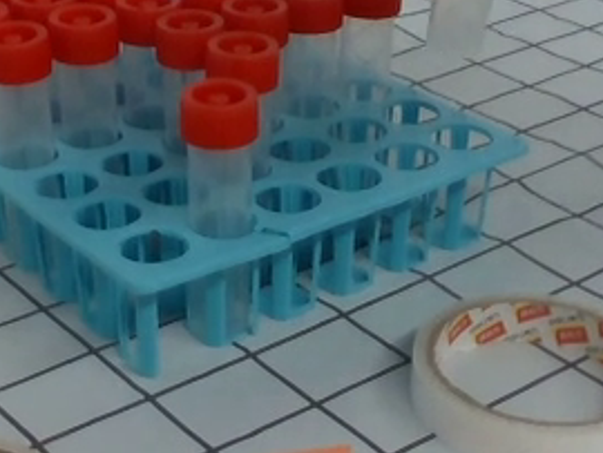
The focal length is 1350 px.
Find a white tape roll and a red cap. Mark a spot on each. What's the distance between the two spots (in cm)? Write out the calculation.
White tape roll: pixel (519, 447), depth ≈ 47.7 cm
Red cap: pixel (215, 112), depth ≈ 49.2 cm
Offset in the image plane ≈ 16.0 cm
Depth offset = 49.2 - 47.7 = 1.5 cm
Total distance = sqrt(offset in the image plane^2 + depth offset^2) = sqrt(16.0^2 + 1.5^2) = 16.1 cm
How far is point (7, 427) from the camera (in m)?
0.504
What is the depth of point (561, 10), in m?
0.922
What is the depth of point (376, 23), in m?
0.622
